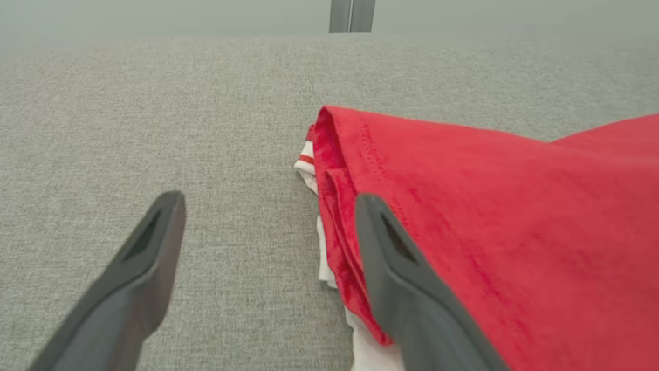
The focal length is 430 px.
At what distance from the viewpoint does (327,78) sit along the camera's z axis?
32.9 cm

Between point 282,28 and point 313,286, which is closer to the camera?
point 313,286

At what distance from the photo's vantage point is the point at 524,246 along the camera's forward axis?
16.6 cm

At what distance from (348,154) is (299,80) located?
6.19 inches

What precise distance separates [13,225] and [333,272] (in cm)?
16.8

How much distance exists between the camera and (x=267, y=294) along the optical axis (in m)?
0.18

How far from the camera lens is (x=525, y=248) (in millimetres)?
166

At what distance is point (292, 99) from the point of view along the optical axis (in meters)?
0.30

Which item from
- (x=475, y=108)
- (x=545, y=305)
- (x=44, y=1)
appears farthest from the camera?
(x=44, y=1)

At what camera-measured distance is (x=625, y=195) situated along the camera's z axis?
18.3 centimetres

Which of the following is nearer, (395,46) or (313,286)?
(313,286)

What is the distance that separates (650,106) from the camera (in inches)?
12.70

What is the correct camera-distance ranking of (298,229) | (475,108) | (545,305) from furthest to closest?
(475,108) > (298,229) > (545,305)

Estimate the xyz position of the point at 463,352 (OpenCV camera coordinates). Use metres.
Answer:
(0.020, 0.026, 0.070)

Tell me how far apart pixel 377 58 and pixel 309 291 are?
23.8 cm

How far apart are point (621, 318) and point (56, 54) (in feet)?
1.48

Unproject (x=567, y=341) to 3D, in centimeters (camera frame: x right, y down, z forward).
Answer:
(7.4, 4.9, 14.6)

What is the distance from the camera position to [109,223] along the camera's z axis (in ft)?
0.67

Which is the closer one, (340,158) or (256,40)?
(340,158)

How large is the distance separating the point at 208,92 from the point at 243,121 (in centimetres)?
5.0

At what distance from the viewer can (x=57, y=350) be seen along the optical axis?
0.06 metres

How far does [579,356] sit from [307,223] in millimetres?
118

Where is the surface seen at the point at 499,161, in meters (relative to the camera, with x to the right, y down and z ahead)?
(0.071, -0.011, 0.194)
